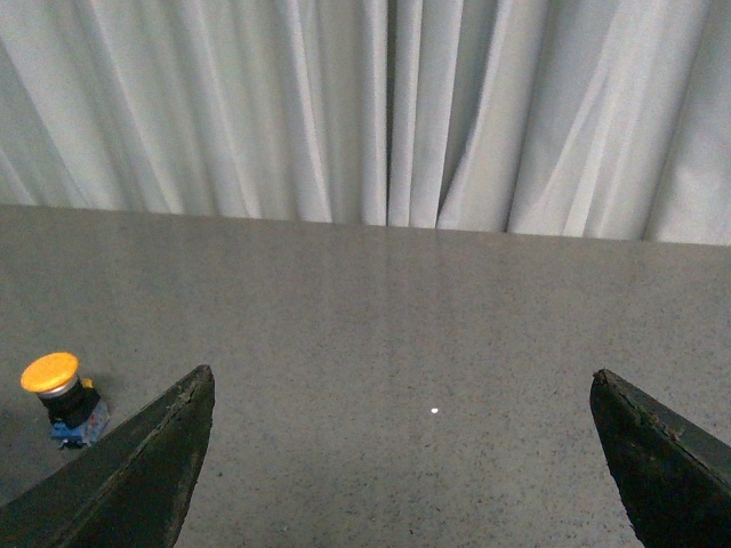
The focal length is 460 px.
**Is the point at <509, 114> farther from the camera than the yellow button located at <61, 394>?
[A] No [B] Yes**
B

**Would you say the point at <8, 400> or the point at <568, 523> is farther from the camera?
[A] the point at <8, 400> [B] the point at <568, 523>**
A

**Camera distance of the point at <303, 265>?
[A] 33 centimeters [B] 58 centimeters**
B

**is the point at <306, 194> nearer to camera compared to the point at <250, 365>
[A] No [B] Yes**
A

